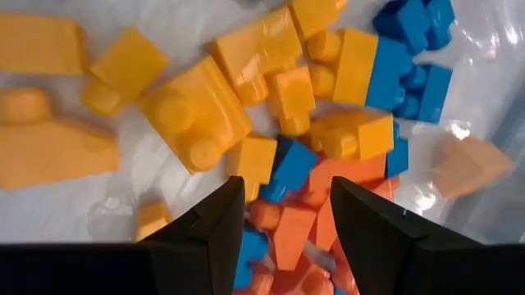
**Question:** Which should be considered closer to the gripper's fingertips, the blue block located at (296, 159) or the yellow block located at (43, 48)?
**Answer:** blue block

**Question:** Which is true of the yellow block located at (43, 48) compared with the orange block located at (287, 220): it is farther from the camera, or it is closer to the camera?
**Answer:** closer

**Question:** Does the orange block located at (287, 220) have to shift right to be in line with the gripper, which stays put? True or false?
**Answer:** false

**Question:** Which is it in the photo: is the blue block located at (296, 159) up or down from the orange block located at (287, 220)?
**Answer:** up

